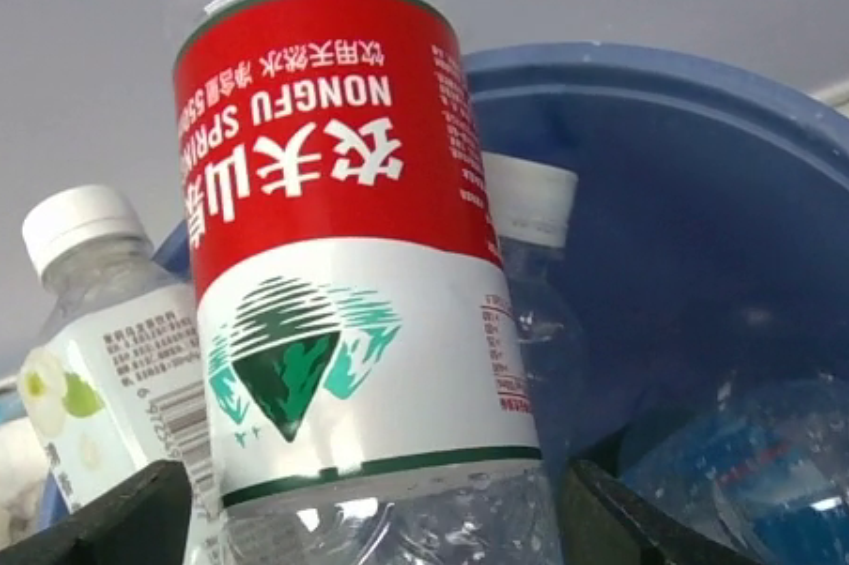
Would lifting the barcode straight up in the picture leave it on the left side of the image?
Options: no | yes
yes

Using pixel coordinates with the origin at the top-left corner, does the barcode have a smaller x value than the bottle seen at column 391, row 543?
Options: yes | no
yes

